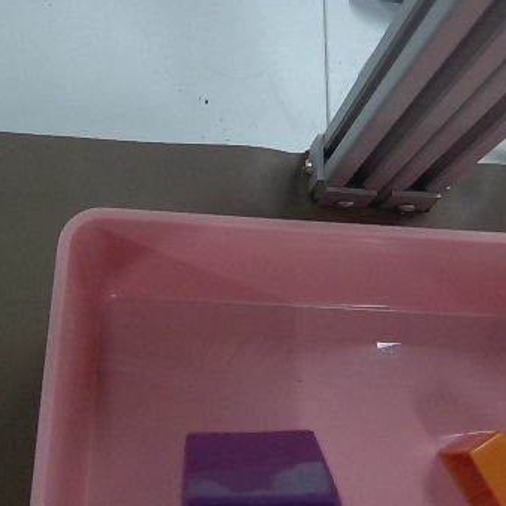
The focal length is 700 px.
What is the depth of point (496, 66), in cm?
23.8
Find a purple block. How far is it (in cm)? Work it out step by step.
Location: (261, 499)
Edge pixels: (183, 495), (337, 495)
Apparent size = 337 − 183 = 154 px
True size ≈ 3.2 cm
Distance = focal length × true size / apparent size = 700 × 3.2 / 154 = 14.5 cm
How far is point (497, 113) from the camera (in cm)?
27.6
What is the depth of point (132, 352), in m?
0.332
